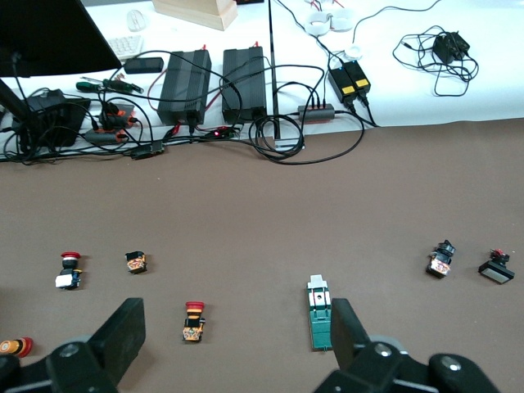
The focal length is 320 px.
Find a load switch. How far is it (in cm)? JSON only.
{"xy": [321, 321], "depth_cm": 61.0}
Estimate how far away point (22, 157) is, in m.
0.882
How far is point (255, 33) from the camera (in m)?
1.076
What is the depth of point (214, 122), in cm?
89.8
